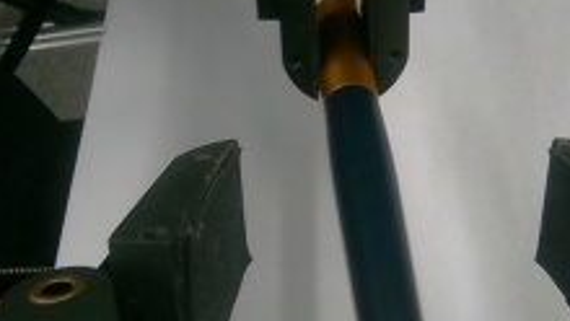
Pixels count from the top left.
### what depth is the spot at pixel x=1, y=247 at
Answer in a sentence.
Measured from the camera, the spot at pixel x=1, y=247 is 9.6 in away.

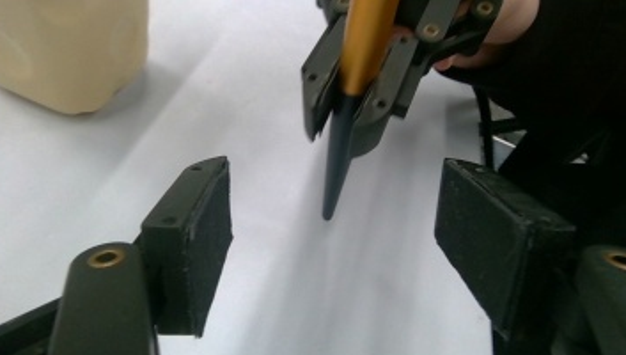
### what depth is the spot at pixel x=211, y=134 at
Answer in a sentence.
Measured from the camera, the spot at pixel x=211, y=134 is 10.4 in away.

